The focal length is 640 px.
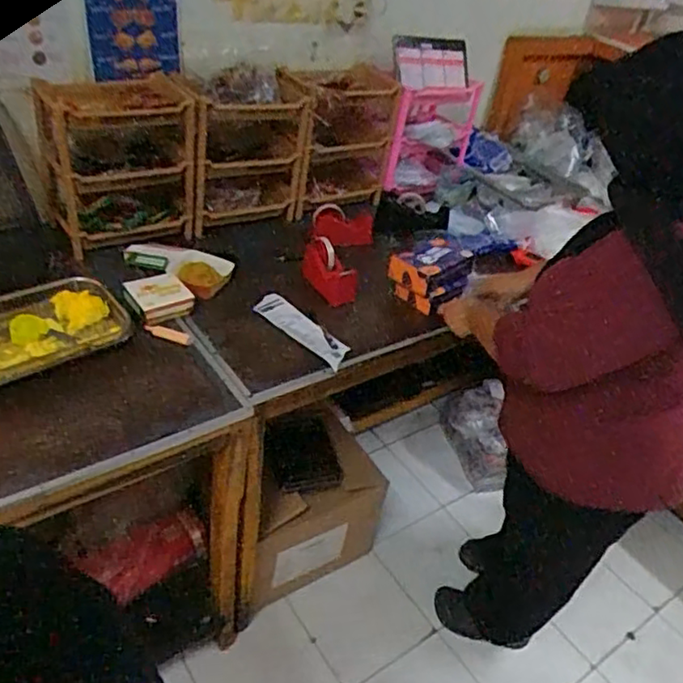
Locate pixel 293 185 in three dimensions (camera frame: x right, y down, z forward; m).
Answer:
(-0.123, -0.397, 1.620)

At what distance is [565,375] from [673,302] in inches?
9.86

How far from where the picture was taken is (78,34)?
1129 mm

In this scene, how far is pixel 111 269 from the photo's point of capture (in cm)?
142.9

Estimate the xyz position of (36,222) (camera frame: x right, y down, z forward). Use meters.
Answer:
(-0.672, -0.263, 1.404)

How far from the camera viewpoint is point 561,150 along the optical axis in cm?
222.2

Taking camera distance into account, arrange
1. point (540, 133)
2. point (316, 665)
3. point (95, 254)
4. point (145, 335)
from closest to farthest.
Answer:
point (145, 335)
point (95, 254)
point (316, 665)
point (540, 133)

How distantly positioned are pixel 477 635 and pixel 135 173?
1466 millimetres

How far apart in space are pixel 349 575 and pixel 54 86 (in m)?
1.402

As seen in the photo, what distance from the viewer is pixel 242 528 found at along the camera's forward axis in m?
1.464

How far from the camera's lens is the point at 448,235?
5.752ft

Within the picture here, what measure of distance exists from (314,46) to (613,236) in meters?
0.819

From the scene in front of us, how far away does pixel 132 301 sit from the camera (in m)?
1.254

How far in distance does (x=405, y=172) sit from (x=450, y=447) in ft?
3.194

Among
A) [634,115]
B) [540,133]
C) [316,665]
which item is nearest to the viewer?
[634,115]

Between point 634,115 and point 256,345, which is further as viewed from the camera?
point 256,345

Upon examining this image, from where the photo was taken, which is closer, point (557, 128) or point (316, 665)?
point (316, 665)

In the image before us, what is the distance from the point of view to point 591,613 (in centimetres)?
184.9

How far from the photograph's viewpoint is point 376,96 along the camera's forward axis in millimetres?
1574

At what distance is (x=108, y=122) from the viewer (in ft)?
4.213

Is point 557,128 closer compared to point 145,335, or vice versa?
point 145,335

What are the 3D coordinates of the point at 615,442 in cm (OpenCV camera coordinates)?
(57.0, 21.0, 132.3)

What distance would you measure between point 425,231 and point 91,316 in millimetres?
913
